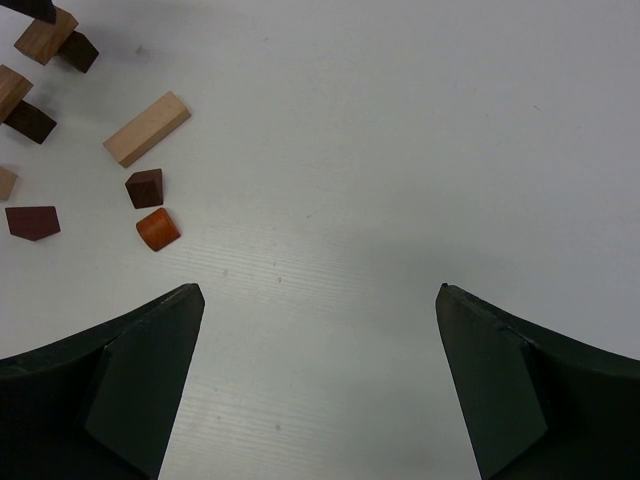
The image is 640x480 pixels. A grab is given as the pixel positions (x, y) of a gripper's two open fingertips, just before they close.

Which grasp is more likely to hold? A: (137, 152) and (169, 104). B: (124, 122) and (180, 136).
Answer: B

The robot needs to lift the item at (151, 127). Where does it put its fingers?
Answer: [[135, 111], [164, 151]]

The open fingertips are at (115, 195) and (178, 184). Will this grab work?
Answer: Yes

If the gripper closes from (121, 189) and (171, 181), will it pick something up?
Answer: Yes

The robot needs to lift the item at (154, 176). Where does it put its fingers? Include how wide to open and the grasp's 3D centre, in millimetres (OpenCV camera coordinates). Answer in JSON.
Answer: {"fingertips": [[121, 189], [172, 183]], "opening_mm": 52, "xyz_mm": [-170, -52, 395]}

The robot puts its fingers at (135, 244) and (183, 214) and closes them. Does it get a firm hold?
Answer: Yes

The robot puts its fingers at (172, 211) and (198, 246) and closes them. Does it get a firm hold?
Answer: No

